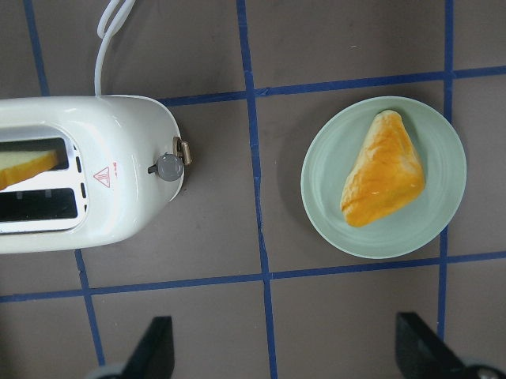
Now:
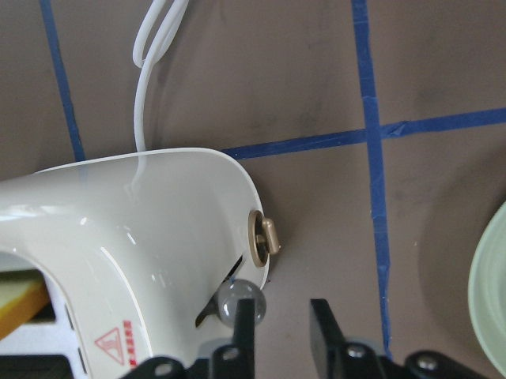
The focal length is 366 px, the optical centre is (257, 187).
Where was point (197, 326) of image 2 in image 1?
[148, 173]
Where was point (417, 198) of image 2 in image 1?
[275, 134]
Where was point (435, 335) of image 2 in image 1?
[286, 220]
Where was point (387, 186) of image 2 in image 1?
[258, 126]
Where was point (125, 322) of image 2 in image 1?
[114, 163]
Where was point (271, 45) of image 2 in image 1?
[189, 33]
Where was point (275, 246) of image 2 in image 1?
[188, 159]
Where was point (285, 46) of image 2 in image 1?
[198, 35]
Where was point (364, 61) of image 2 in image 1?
[245, 49]
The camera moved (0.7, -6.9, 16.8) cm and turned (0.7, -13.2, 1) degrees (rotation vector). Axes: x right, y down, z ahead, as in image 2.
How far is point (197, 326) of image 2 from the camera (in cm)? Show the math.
Match in image 1: (148, 173)
Lens distortion: small
Corrected for the turn = (148, 173) rotated by (-0.7, 13.2, -1) degrees = (235, 179)
Parallax in y = 179 - 326 = -147 px
Pixels from centre = 179 - 187 = -8 px
Depth = (focal length * move down - pixels from centre * move ahead) / parallax = (366 * (-6.9) - (-8) * 16.8) / (-147) = (-2525.4 - (-134.4)) / (-147) = -2391 / (-147) = 16.3 cm
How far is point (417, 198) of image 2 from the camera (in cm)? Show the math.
Match in image 1: (275, 134)
Lens distortion: small
Corrected for the turn = (275, 134) rotated by (-0.7, 13.2, -1) degrees = (361, 136)
Parallax in y = 136 - 198 = -62 px
Pixels from centre = 136 - 187 = -51 px
Depth = (focal length * move down - pixels from centre * move ahead) / parallax = (366 * (-6.9) - (-51) * 16.8) / (-62) = (-2525.4 - (-856.8)) / (-62) = -1668.6 / (-62) = 26.9 cm
